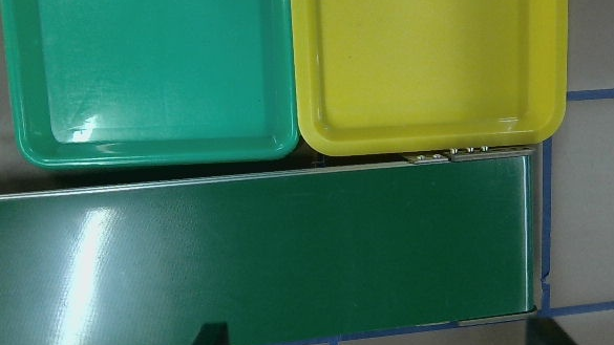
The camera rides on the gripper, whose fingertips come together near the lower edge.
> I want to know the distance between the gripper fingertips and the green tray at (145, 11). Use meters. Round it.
Roughly 0.39 m.
